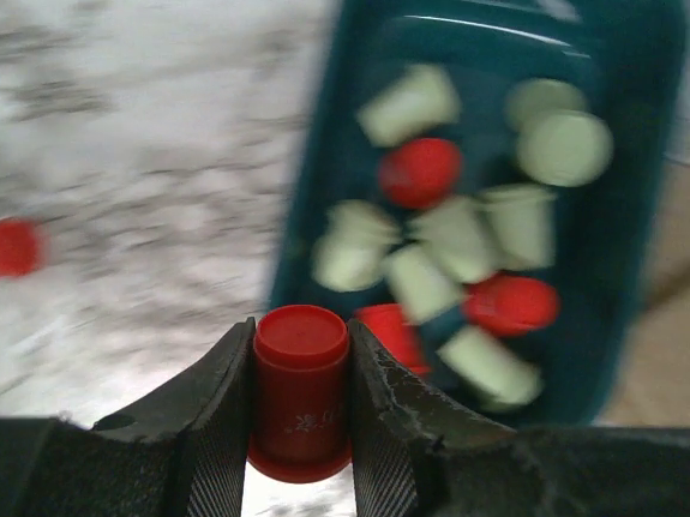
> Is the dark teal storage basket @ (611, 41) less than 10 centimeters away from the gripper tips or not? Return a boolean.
False
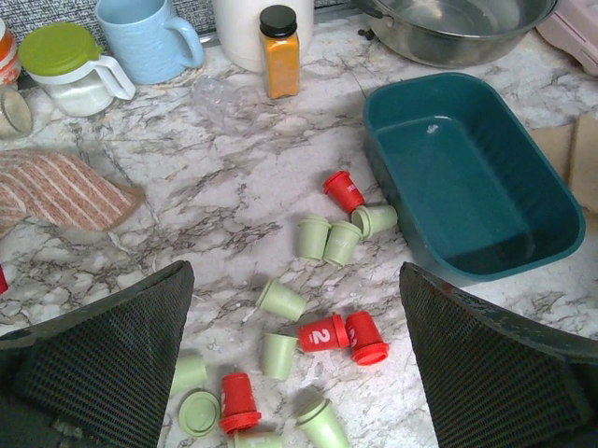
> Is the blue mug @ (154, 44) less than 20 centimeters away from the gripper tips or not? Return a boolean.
False
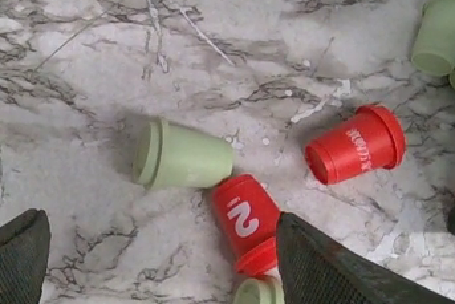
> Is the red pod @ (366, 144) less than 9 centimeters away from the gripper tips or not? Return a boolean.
False
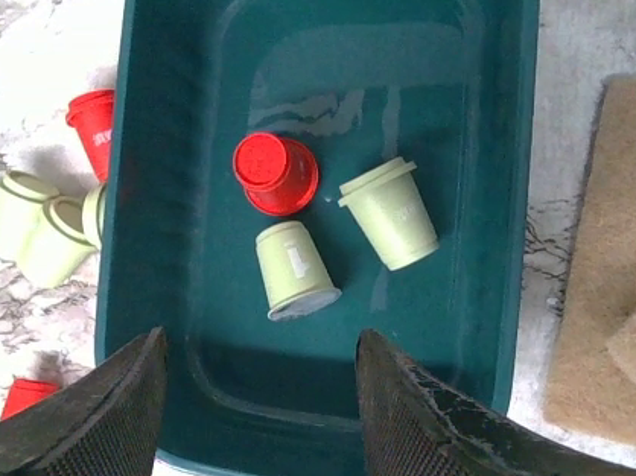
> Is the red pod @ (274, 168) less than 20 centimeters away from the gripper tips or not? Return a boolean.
True
